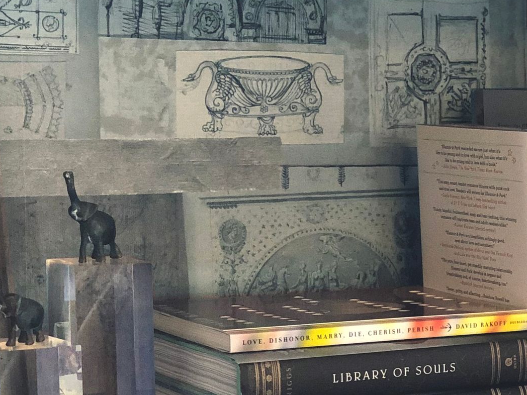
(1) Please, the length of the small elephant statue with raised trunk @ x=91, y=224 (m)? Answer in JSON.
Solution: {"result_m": 0.06}
